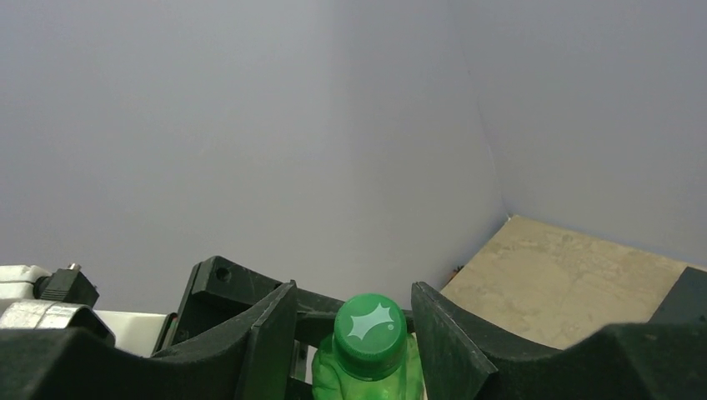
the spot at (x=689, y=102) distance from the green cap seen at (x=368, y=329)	62.6 cm
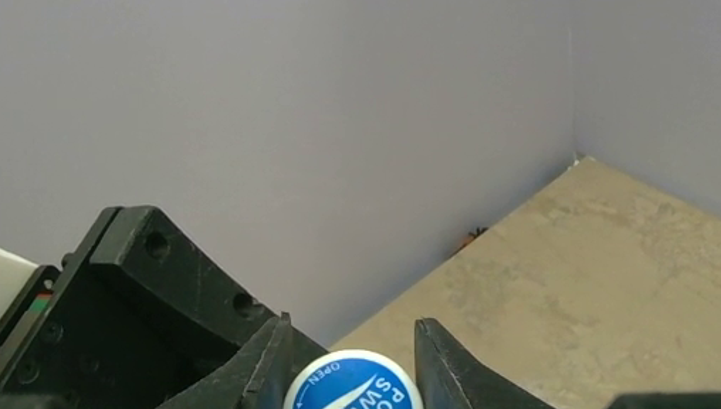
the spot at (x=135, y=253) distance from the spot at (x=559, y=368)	60.6 cm
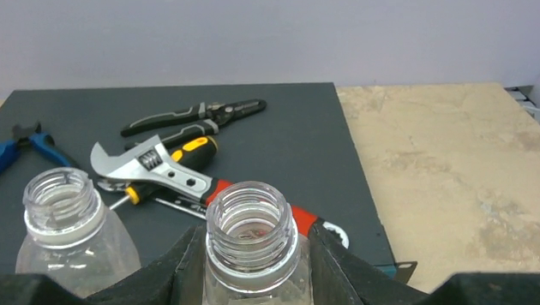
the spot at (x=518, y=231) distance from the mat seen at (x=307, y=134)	24.3 cm
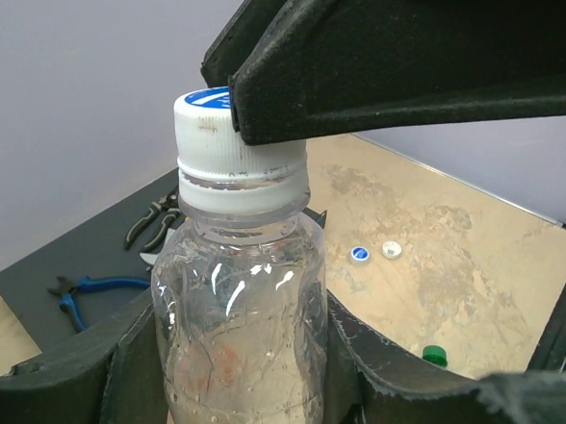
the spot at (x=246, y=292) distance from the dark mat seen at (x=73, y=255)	62.0 cm
